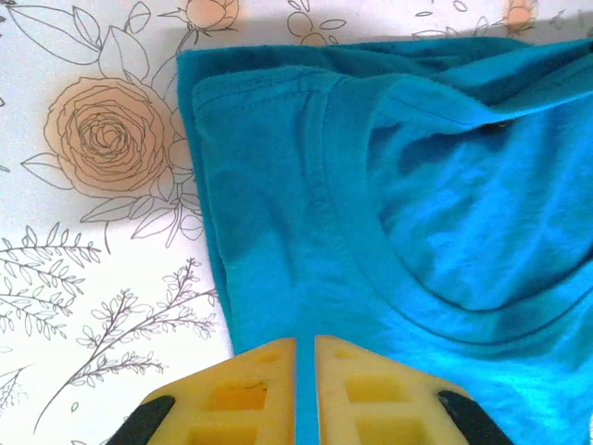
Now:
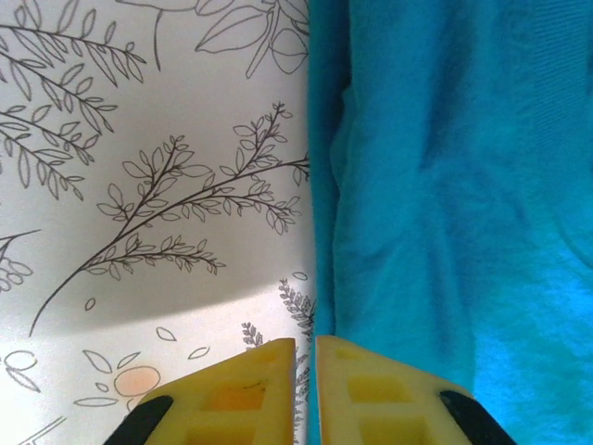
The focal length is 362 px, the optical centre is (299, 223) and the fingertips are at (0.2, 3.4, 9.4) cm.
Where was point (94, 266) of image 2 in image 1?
[76, 380]
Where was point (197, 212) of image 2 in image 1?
[144, 334]
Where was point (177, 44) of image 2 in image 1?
[119, 237]
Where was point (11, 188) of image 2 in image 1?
[20, 338]
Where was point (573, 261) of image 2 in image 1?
[422, 334]
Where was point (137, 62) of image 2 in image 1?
[95, 252]
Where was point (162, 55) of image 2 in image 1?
[110, 245]
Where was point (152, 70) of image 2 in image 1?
[105, 255]
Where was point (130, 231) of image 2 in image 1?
[99, 353]
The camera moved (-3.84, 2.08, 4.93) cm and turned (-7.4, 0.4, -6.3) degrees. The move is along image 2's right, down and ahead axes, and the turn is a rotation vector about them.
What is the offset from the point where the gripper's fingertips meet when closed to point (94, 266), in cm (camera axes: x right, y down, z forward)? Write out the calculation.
In image 1: (76, 380)
Lens distortion: small
Corrected for the turn = (76, 380) rotated by (7.4, -0.4, 6.3) degrees = (69, 304)
Parallax in y = 304 − 266 = 38 px
Pixels from centre = 304 − 223 = 81 px
Depth = (focal length × move down − pixels from centre × move ahead) / parallax = (362 × 2.08 − 81 × 4.93) / 38 = (752.96 − 399.33) / 38 = 353.63 / 38 = 9.3 cm
Right of the camera = (x − centre x) × depth / focal length = (94 − 299) × 9.3 / 362 = -5.3 cm
Down from the camera = (y − centre y) × depth / focal length = (266 − 223) × 9.3 / 362 = 1.1 cm
Offset = (right, down, depth) − fingertips = (-5.3, 1.1, 9.3) − (0.2, 3.4, 9.4) = (-5.5, -2.3, -0.1) cm
Between the fingers? no
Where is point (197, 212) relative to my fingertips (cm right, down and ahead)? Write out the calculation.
In image 1: (144, 334)
Lens distortion: small
Corrected for the turn = (144, 334) rotated by (7.4, -0.4, 6.3) degrees = (137, 268)
Parallax in x = 137 − 197 = -60 px
Pixels from centre = 137 − 299 = -162 px
Depth = (focal length × move right − pixels from centre × move ahead) / parallax = (362 × (-3.84) − (-162) × 4.93) / (-60) = (-1390.08 − (-798.66)) / (-60) = -591.42 / (-60) = 9.9 cm
Right of the camera = (x − centre x) × depth / focal length = (197 − 299) × 9.9 / 362 = -2.8 cm
Down from the camera = (y − centre y) × depth / focal length = (212 − 223) × 9.9 / 362 = -0.3 cm
Offset = (right, down, depth) − fingertips = (-2.8, -0.3, 9.9) − (0.2, 3.4, 9.4) = (-3.0, -3.7, 0.5) cm
Between the fingers? no
